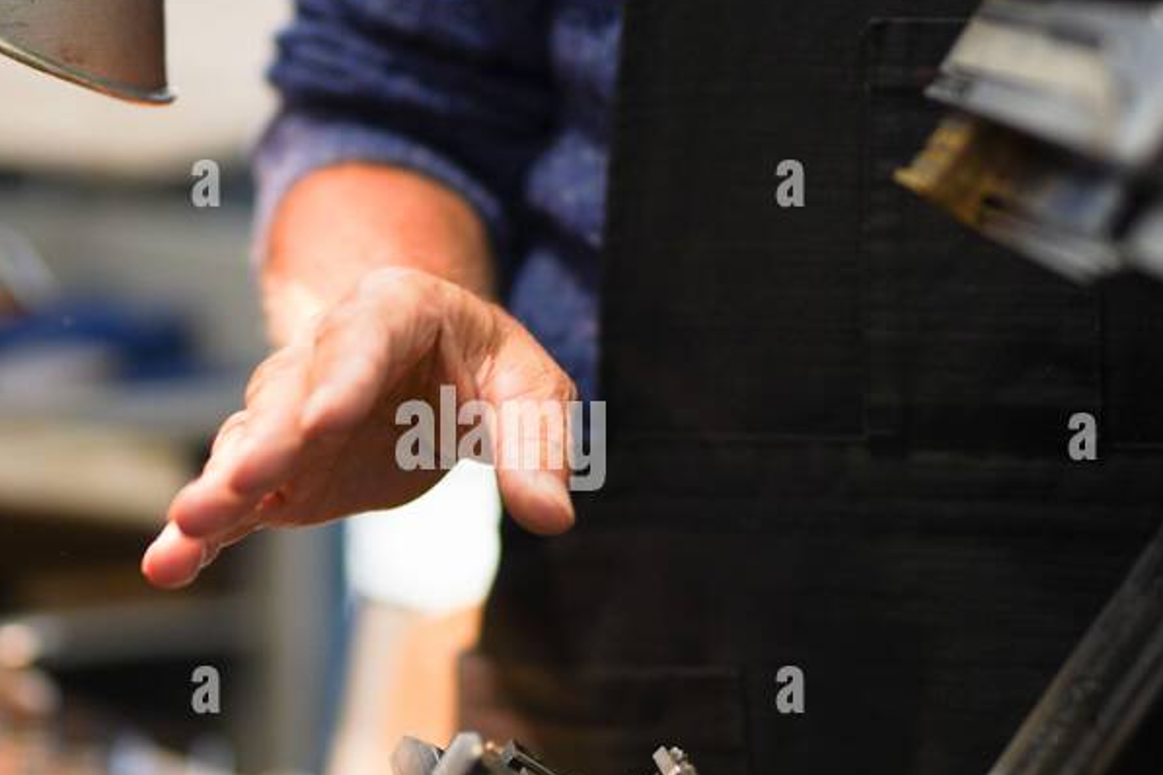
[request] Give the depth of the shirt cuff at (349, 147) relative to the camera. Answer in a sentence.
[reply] Along the camera's viewing axis, the shirt cuff at (349, 147) is 1.34 m out.
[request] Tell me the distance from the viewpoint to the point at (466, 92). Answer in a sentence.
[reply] The distance from the camera to the point at (466, 92) comes out to 1.34 m.
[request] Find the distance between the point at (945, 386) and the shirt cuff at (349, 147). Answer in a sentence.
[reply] The point at (945, 386) and the shirt cuff at (349, 147) are 0.27 m apart.
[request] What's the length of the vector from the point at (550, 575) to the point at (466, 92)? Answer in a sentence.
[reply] The estimated distance from the point at (466, 92) to the point at (550, 575) is 0.19 m.
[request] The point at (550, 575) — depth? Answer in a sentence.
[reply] By my estimate, the point at (550, 575) is 1.28 m from the camera.
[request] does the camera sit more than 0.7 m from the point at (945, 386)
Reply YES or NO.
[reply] YES.
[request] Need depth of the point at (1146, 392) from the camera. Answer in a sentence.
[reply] The z-distance from the camera to the point at (1146, 392) is 1.16 m.
